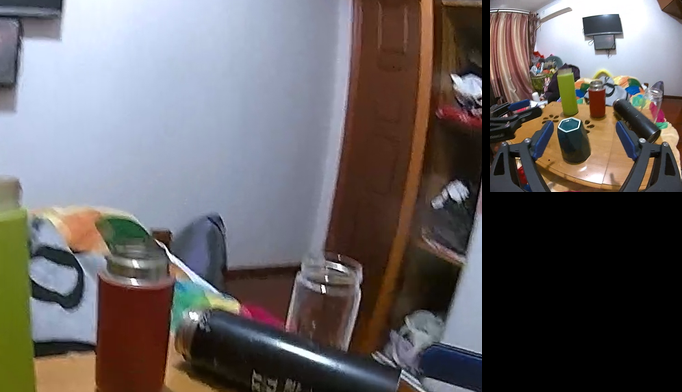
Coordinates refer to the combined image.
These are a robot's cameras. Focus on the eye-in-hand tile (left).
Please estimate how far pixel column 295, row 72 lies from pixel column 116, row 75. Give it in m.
About 1.117 m, straight-line.
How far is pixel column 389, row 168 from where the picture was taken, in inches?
Roughly 94.5 in.
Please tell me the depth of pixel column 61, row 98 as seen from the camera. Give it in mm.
It's about 1699 mm away.
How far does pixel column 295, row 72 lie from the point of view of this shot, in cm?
About 248.3 cm from the camera.
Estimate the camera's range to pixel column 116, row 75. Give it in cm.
Estimated at 183.6 cm.
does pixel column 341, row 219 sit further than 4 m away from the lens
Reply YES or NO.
NO.
